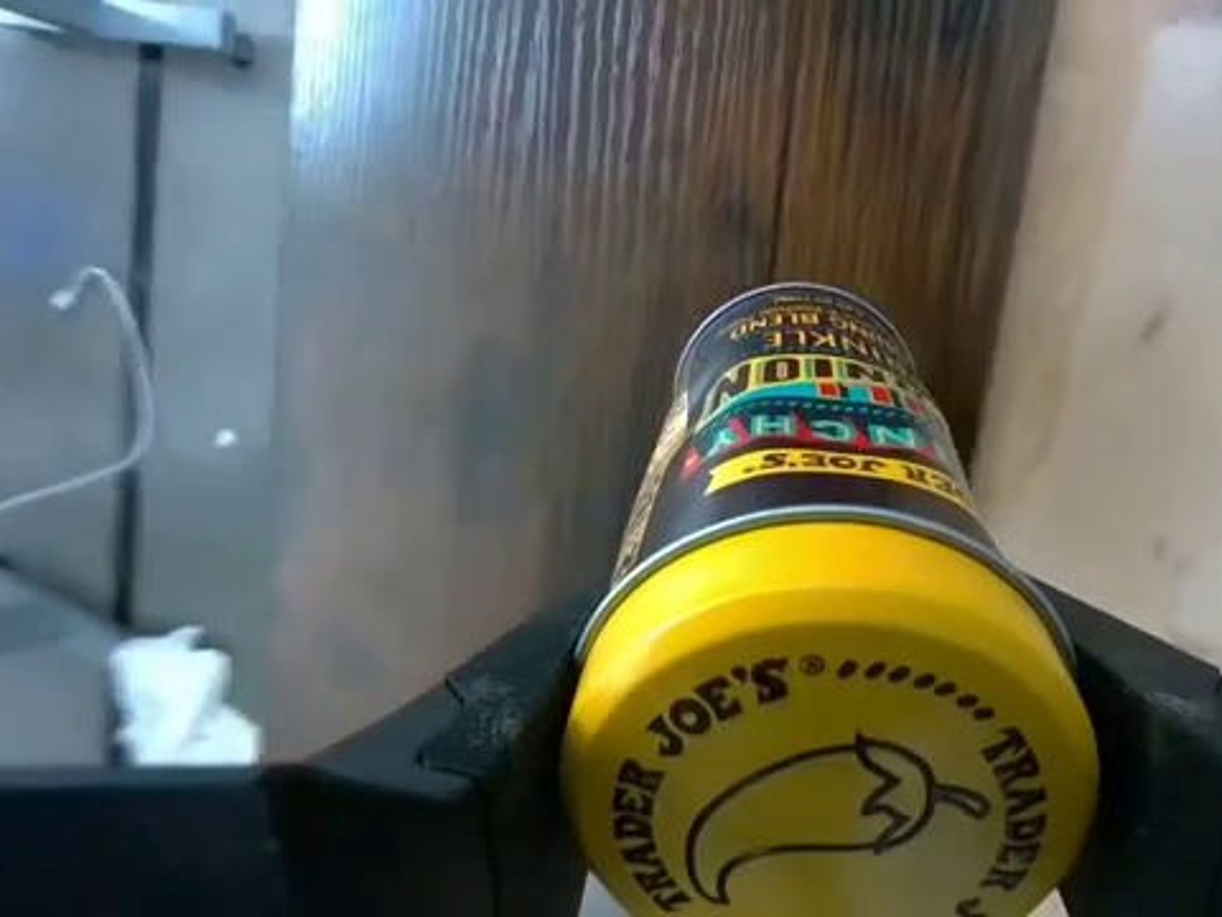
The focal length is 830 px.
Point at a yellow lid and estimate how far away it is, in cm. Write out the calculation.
Position in the image: (828, 760)
Edge pixels: (571, 719), (1085, 719)
Size in the image = 1085 - 571 = 514 px
Real size ≈ 4.3 cm
Distance = focal length · real size / size in the image = 830 · 4.3 / 514 = 6.9 cm
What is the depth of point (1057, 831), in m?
0.071
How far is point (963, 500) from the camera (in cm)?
8.6
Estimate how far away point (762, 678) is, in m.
0.064
